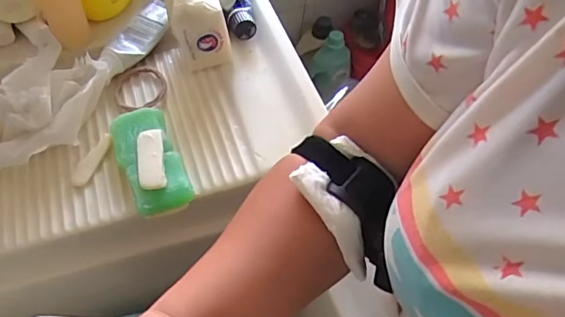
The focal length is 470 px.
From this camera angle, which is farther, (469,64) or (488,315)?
(469,64)

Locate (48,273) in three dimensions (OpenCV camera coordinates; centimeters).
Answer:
(-21.9, 10.8, 42.1)

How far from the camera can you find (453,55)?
9.52 inches

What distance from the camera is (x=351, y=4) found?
1.701 m

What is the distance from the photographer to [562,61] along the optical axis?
0.627ft

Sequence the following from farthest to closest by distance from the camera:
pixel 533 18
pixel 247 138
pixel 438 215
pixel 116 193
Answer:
pixel 247 138
pixel 116 193
pixel 438 215
pixel 533 18

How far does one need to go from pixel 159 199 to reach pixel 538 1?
0.997ft

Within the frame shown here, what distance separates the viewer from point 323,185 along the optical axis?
1.038ft

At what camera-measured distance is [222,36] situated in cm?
47.0

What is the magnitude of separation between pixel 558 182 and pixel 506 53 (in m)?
0.060

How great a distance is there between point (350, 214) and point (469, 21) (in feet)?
0.453

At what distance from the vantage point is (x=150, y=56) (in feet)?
1.669

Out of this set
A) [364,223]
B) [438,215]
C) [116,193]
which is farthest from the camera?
[116,193]

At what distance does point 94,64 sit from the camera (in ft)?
1.499

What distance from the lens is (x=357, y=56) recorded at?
168.9 centimetres

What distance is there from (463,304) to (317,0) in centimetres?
150.9

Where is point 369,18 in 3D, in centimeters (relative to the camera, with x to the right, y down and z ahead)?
(31.5, -52.1, 175.1)

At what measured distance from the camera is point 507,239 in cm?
20.3

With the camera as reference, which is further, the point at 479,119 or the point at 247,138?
the point at 247,138

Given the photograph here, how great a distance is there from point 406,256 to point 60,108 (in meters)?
0.344

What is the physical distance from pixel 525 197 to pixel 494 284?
3.8 centimetres

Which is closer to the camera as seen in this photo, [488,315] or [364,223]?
[488,315]

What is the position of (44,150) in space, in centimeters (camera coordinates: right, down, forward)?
(-22.3, -0.7, 41.6)
